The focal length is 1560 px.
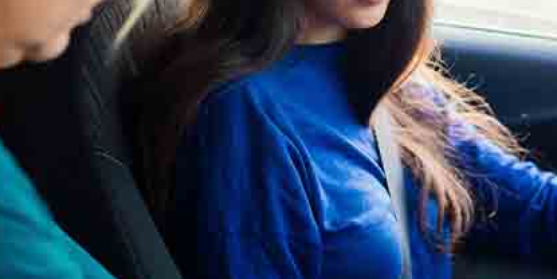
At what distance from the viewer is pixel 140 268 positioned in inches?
66.2

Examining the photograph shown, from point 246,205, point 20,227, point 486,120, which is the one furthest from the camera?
point 486,120

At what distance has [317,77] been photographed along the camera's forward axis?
185 cm

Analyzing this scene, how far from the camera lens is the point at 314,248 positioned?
5.61 feet

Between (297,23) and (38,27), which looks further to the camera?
(297,23)

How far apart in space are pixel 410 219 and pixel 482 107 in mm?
648

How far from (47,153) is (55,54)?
20.7 inches

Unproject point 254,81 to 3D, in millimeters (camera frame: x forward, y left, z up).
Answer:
(1758, 27, 66)

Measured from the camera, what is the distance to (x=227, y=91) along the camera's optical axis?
173cm

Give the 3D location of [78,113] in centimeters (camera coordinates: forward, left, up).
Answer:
(173, 22, 3)

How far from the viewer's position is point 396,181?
1920 millimetres

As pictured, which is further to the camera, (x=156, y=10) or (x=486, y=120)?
(x=486, y=120)

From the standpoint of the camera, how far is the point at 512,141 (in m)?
2.39

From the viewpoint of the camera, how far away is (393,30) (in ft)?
6.27

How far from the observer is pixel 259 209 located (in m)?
1.69

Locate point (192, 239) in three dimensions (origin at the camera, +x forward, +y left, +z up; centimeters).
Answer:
(174, 10, -11)

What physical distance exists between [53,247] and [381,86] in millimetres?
853

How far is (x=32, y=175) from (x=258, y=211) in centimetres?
26

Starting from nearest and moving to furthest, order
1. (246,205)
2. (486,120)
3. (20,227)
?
(20,227), (246,205), (486,120)

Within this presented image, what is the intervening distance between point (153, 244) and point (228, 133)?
15 cm

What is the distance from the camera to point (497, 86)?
2.61m

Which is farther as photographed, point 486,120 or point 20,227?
point 486,120

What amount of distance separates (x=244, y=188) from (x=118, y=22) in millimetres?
261
